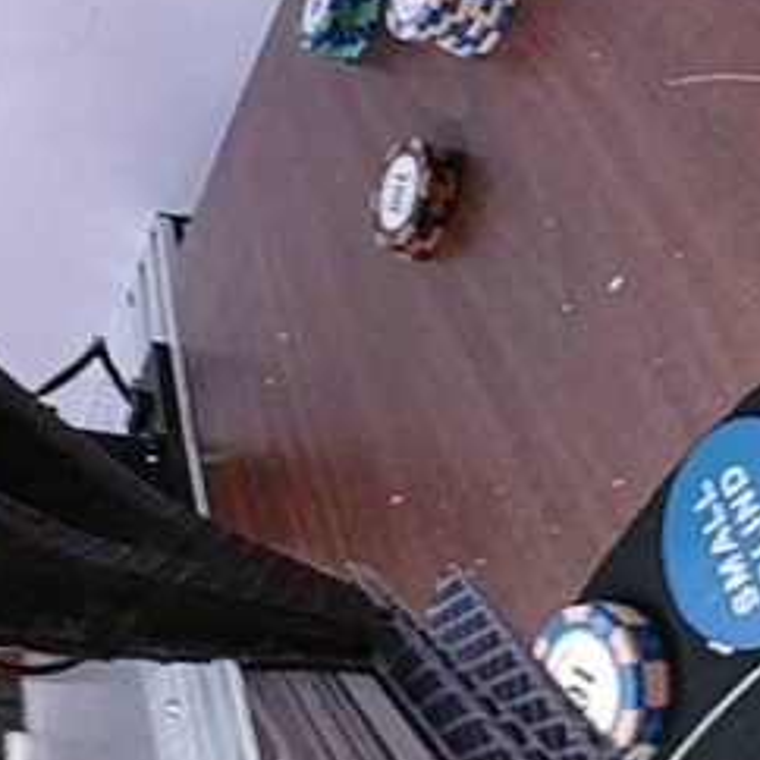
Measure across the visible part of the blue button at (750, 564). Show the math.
Actual span ≈ 4.8 cm
Edge pixels: (750, 419), (750, 648)
Apparent span = 648 - 419 = 229 px
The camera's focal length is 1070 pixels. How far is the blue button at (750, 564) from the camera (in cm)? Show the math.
Distance = focal length · actual span / apparent span = 1070 · 4.8 / 229 = 22.4 cm
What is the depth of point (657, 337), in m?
0.26
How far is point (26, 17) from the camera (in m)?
0.59
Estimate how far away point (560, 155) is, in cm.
31.0
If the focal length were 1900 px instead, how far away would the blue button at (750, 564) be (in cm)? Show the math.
Distance = focal length · actual span / apparent span = 1900 · 4.8 / 229 = 39.8 cm
